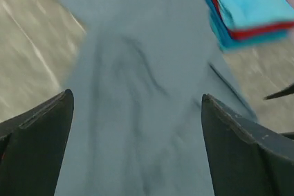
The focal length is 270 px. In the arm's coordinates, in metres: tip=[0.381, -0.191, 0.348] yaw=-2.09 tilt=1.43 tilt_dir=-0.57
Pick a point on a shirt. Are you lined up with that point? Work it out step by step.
Shirt: at (134, 58)
Where the gripper would land if lowered straight down: (73, 180)
Gap right in the picture ≈ 0.086 m
Gap up in the picture ≈ 0.235 m
Picture right, in the arm's axes = (cos(yaw), sin(yaw)) = (cos(-2.09), sin(-2.09)) = (-0.496, -0.868)
Picture up, in the arm's axes = (-sin(yaw), cos(yaw)) = (0.868, -0.496)
Move = gap right * picture right + gap up * picture up = 0.086 * (-0.496, -0.868) + 0.235 * (0.868, -0.496) = (0.161, -0.191) m
New position = tip + move = (0.381, -0.191) + (0.161, -0.191) = (0.542, -0.382) m
Distance to move = sqrt(0.161^2 + (-0.191)^2) = 0.250 m
Lined up (within 0.02 m)? 0.250 >= 0.02, so no
